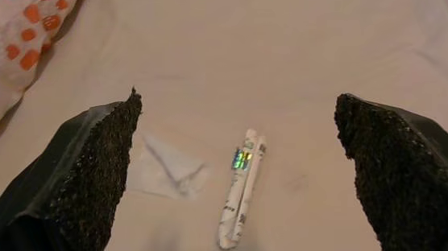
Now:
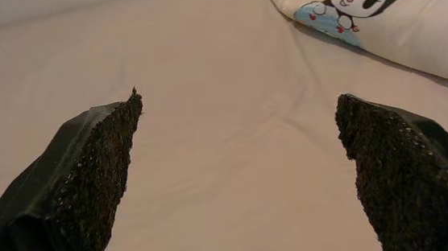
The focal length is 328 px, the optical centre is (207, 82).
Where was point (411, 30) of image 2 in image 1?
out of view
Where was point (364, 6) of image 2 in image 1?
out of view
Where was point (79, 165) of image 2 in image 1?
on the gripper
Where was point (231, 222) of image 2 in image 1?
hidden
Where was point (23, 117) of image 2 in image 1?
[163, 6]
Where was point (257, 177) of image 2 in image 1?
[383, 91]
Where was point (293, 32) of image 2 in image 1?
out of view
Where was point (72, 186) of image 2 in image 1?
on the gripper
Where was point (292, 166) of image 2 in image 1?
[420, 89]
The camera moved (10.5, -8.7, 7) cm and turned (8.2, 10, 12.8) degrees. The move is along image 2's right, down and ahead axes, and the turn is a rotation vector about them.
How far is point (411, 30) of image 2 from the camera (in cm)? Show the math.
Match in image 1: out of view, so can't triangulate
Depth by eye: about 47.5 cm
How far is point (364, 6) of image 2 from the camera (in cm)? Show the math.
Match in image 1: out of view, so can't triangulate
Depth by eye: about 50.8 cm
